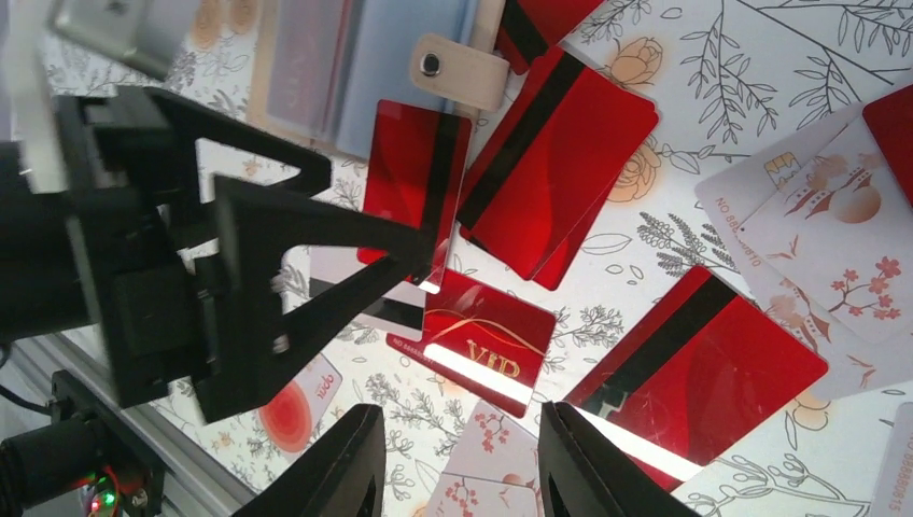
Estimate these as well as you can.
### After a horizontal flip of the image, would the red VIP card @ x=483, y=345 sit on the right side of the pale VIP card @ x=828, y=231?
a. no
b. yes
b.

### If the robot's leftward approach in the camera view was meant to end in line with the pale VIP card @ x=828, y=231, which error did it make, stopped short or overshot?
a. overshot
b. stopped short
a.

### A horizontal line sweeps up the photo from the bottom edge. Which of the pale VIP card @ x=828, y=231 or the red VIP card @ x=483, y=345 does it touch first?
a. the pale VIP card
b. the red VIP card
b.

